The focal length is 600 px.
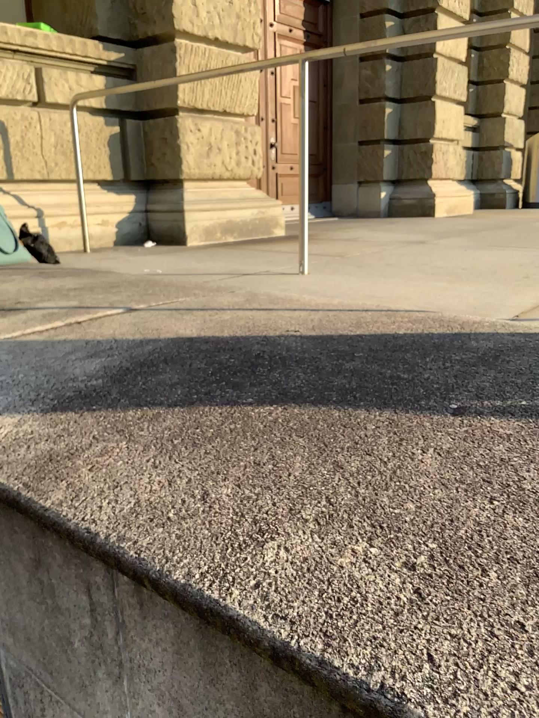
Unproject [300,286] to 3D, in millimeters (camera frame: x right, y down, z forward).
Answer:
(132, -267, 2469)

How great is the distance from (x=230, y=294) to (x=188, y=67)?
3.02 meters

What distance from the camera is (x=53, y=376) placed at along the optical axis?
50.0 inches

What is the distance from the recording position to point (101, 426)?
1011 millimetres

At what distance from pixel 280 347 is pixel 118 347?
1.31 ft

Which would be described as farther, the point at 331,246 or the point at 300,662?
the point at 331,246

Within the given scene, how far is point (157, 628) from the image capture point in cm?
91

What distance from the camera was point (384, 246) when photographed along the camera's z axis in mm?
3691

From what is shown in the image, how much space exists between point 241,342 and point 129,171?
362 cm

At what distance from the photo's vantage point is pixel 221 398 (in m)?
1.11

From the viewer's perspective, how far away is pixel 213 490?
79 centimetres

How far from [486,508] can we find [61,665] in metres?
0.89

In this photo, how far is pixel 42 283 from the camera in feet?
8.21

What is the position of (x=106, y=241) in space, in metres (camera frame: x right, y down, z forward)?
(-1.20, -0.82, 4.46)

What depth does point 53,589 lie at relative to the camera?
1.10 meters

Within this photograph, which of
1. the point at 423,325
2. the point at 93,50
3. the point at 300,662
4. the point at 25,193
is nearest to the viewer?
the point at 300,662

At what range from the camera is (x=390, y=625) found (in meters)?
0.55

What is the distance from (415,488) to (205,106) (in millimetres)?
4439

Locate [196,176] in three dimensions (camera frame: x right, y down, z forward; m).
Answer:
(-0.56, -1.37, 4.72)

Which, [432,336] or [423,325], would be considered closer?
[432,336]

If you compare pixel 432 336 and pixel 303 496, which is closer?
pixel 303 496

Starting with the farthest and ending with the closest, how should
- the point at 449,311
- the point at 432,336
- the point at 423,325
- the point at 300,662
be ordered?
the point at 449,311, the point at 423,325, the point at 432,336, the point at 300,662

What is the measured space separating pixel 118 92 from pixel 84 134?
47 cm
